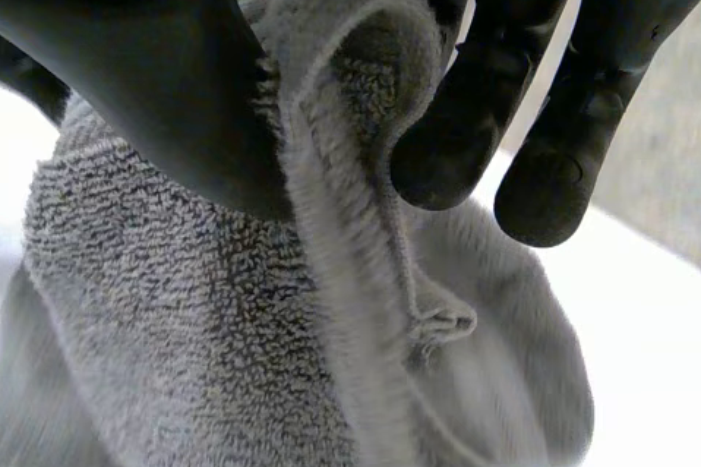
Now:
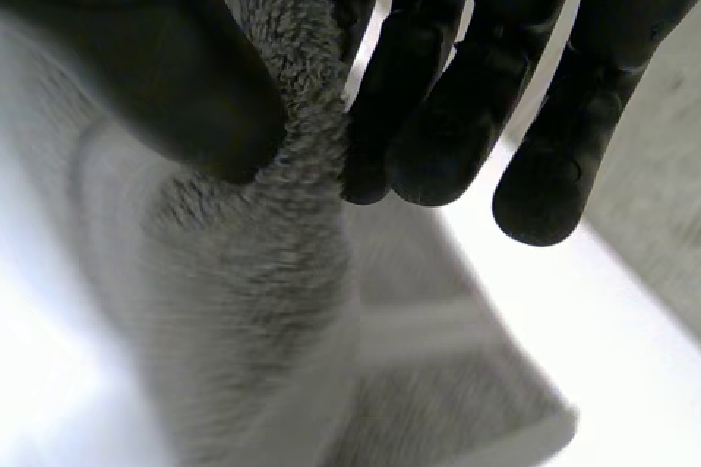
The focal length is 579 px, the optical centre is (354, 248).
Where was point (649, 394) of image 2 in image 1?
out of view
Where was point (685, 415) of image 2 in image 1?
out of view
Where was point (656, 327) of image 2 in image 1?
out of view
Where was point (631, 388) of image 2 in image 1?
out of view
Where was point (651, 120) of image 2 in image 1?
out of view
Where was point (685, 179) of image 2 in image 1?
out of view
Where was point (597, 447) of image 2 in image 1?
out of view
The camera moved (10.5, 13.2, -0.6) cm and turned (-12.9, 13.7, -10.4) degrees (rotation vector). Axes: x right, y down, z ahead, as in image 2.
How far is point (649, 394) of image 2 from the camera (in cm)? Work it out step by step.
Match in image 1: out of view, so can't triangulate
Depth ~ 41.9 cm
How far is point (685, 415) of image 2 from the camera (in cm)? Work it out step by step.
Match in image 1: out of view, so can't triangulate
Depth ~ 42.8 cm
